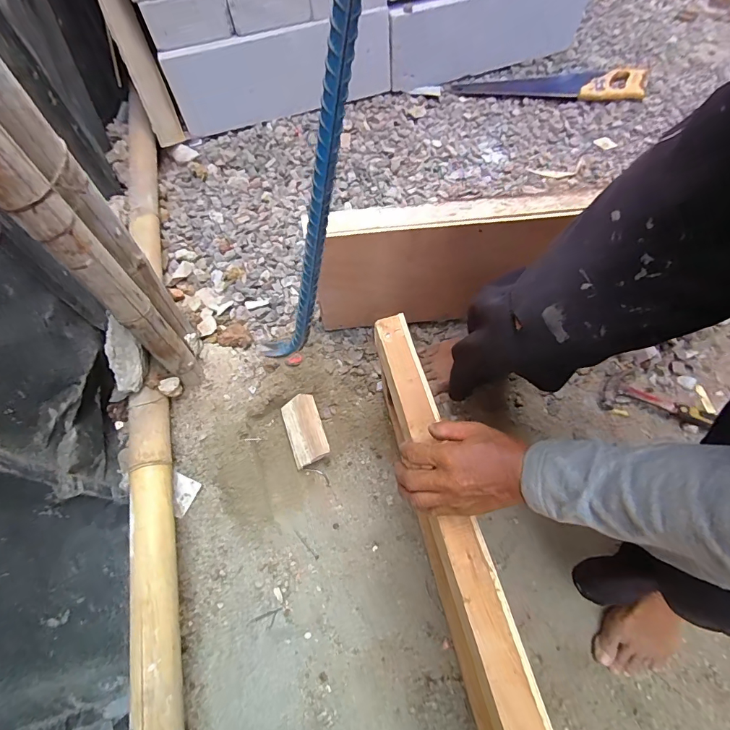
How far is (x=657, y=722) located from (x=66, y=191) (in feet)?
3.383

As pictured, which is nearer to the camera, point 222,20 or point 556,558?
point 556,558

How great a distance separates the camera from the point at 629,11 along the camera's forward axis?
1434mm

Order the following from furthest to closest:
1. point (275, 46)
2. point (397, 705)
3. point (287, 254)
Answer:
point (275, 46)
point (287, 254)
point (397, 705)

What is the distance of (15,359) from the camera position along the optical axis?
0.499 metres

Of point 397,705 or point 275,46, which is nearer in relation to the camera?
point 397,705

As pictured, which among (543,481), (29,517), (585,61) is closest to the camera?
(543,481)

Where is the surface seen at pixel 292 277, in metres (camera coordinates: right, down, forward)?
(-0.162, -0.196, 0.920)

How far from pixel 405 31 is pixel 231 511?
1278 mm

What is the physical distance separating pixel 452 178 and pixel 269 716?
116.8 cm

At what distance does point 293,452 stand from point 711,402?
2.708 feet

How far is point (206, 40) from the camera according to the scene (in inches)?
40.77

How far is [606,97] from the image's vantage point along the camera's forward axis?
1.176 m

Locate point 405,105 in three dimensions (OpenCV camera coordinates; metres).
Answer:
(0.122, -0.773, 1.227)

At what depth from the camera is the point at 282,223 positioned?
1.008 metres

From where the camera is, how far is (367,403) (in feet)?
2.600

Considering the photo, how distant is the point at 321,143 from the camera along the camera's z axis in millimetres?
336

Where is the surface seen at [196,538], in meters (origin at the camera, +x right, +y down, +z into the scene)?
(-0.283, 0.291, 0.692)

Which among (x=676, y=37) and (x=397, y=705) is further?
(x=676, y=37)

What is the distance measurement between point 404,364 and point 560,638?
1.669 feet

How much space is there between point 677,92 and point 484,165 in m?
0.626

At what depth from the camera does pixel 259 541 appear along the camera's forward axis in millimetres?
697

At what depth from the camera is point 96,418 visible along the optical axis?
0.688 m
